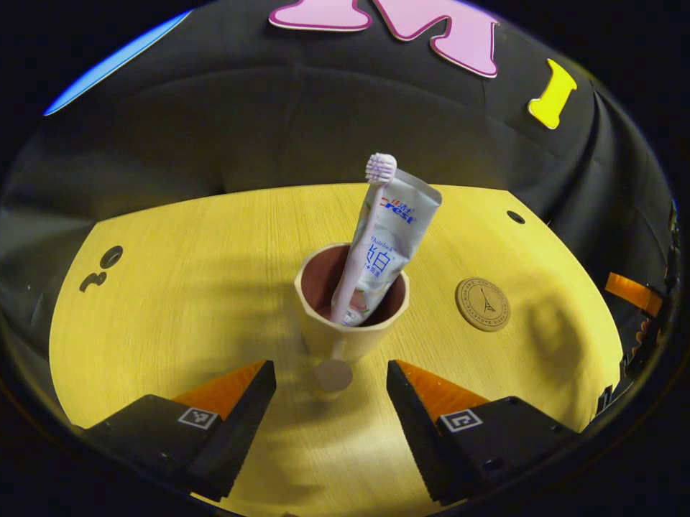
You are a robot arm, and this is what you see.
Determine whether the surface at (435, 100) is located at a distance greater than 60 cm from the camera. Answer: No
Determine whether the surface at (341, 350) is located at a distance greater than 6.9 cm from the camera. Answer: Yes
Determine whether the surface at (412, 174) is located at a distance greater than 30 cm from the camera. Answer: Yes
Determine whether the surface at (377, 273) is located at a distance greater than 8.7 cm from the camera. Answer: Yes
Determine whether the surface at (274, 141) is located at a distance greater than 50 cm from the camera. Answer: No
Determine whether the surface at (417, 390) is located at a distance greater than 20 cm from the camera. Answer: No
